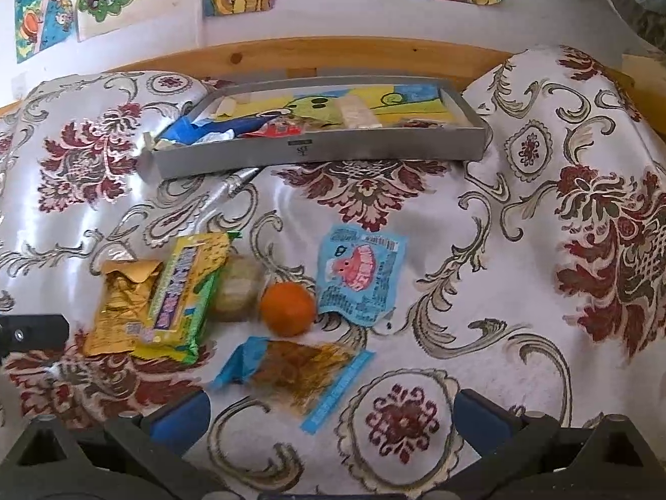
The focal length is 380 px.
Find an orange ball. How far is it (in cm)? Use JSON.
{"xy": [288, 308], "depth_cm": 25.1}
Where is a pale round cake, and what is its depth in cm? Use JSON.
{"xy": [240, 287], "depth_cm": 26.6}
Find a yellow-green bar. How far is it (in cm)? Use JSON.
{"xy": [184, 297], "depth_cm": 25.2}
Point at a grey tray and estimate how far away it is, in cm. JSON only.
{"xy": [323, 148], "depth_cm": 34.7}
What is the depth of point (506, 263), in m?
0.28
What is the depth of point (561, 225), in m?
0.24
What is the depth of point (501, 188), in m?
0.31
